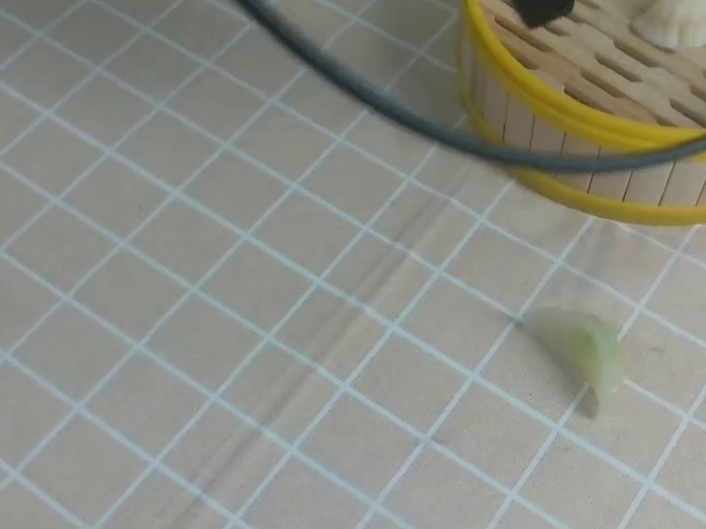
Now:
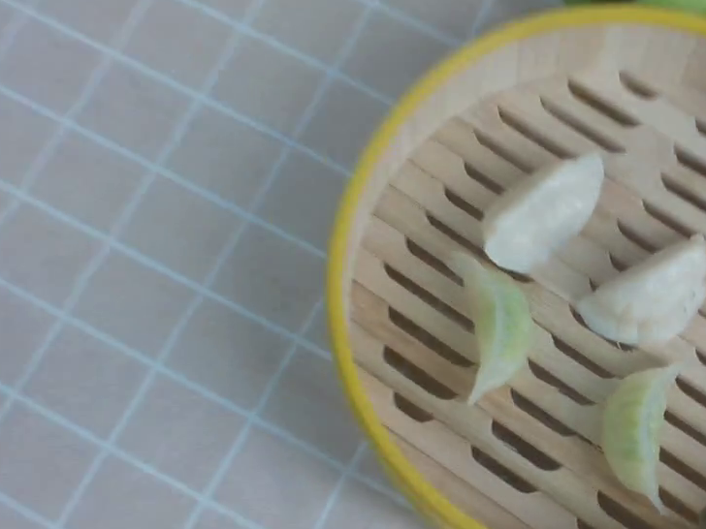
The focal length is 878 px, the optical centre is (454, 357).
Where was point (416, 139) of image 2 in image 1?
out of view
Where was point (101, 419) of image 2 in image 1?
[269, 84]
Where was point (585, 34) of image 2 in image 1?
out of view
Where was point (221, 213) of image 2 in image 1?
out of view
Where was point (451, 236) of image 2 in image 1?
out of view
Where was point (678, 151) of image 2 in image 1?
out of view
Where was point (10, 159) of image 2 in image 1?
out of view
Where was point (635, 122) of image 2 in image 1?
out of view
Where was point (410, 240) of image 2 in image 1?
out of view
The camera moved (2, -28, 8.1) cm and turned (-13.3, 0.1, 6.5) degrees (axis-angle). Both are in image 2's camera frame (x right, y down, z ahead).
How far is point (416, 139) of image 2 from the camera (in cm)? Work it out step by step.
Same point in image 1: out of view, so can't triangulate
Depth ≈ 35.1 cm
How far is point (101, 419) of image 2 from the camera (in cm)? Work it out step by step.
Same point in image 1: (269, 84)
Lens distortion: small
Without the rotation = (269, 84) rotated by (13.3, -0.1, -6.5) degrees = (203, -135)
Disparity in y = -135 - 419 = -554 px
Pixels from centre = -135 - 357 = -492 px
Depth = (focal length · move down - pixels from centre · move ahead) / disparity = (878 · (-28) - (-492) · 8.1) / (-554) = (-24584 - (-3985.2)) / (-554) = -20598.8 / (-554) = 37.2 cm
